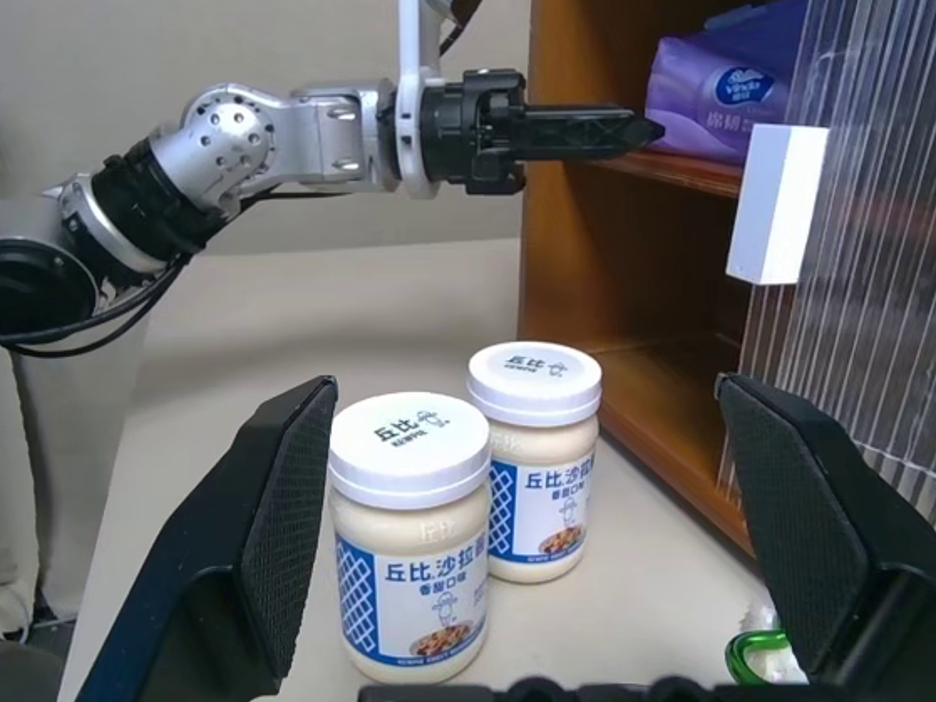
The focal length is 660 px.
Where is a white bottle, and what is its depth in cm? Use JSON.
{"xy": [538, 392], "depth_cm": 24.7}
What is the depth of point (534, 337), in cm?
43.1
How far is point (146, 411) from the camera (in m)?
0.40
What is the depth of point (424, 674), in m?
0.22
